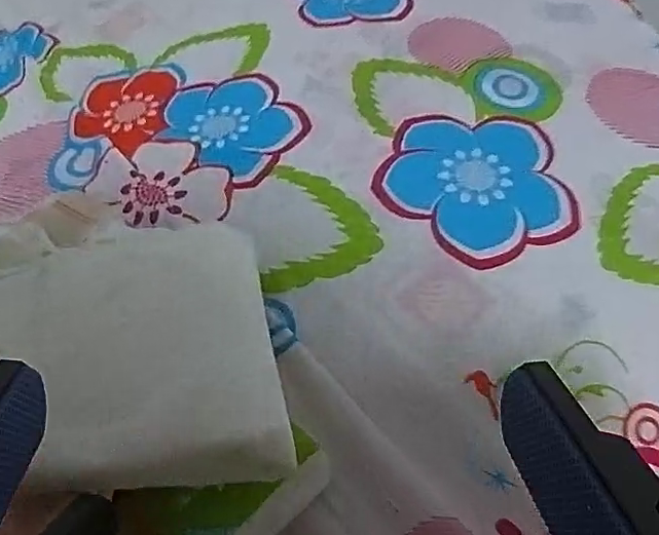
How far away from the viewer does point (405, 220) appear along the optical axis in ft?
0.764

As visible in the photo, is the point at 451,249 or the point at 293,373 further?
the point at 451,249

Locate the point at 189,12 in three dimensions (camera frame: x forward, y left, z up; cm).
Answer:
(34.9, 8.2, 15.1)

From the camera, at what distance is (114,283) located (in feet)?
0.501

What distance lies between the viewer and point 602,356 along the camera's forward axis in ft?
0.625

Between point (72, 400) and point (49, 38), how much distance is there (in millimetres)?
295

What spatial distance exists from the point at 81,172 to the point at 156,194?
1.72 inches

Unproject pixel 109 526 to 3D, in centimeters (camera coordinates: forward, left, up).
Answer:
(12.5, 4.6, -5.8)

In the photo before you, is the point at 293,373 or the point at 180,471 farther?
the point at 293,373

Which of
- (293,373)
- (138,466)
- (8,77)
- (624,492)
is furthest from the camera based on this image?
(8,77)

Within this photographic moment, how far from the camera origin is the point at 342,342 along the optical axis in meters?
0.201

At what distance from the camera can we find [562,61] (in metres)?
0.296

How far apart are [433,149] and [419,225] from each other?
0.044 metres

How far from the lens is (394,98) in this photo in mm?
281

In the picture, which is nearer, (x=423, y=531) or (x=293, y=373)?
(x=423, y=531)

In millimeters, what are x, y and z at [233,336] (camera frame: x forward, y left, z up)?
(147, 22, -16)

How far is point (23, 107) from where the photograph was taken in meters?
0.299

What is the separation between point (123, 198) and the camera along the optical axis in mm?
248

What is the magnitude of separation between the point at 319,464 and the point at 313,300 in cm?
6.7

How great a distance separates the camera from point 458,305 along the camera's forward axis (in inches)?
8.18

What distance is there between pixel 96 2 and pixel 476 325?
32.5 centimetres

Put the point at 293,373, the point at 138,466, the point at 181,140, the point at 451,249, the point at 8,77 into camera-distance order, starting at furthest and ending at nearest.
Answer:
the point at 8,77 → the point at 181,140 → the point at 451,249 → the point at 293,373 → the point at 138,466

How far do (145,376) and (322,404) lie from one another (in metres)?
0.065
